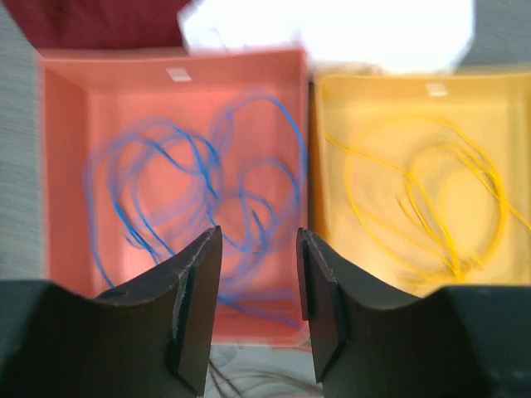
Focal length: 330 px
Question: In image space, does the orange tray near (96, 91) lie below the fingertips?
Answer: No

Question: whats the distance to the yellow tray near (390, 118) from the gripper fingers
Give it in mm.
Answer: 183 millimetres

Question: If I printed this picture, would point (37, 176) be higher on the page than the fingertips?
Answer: Yes

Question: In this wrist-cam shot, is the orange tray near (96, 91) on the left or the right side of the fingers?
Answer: Left

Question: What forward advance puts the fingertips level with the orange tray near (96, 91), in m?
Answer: 0.160 metres

